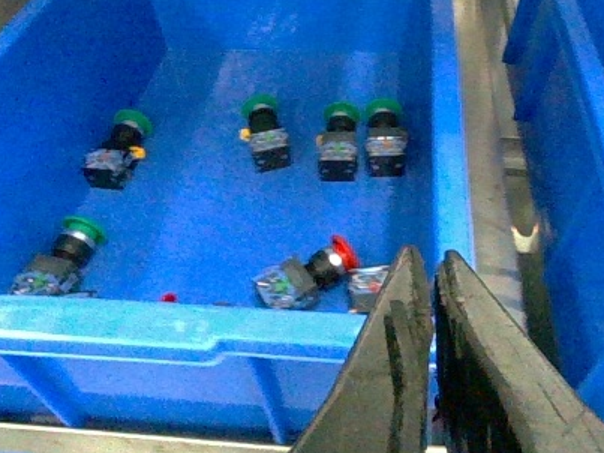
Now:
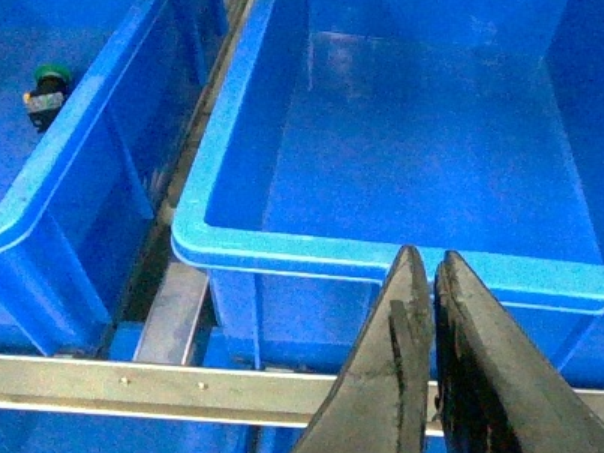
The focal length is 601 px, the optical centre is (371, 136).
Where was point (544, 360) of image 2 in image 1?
on the gripper
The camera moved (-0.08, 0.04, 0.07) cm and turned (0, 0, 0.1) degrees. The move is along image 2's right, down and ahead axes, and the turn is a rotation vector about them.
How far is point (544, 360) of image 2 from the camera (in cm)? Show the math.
In image 1: it moves with the camera, so can't triangulate
Estimated depth ≈ 7.3 cm
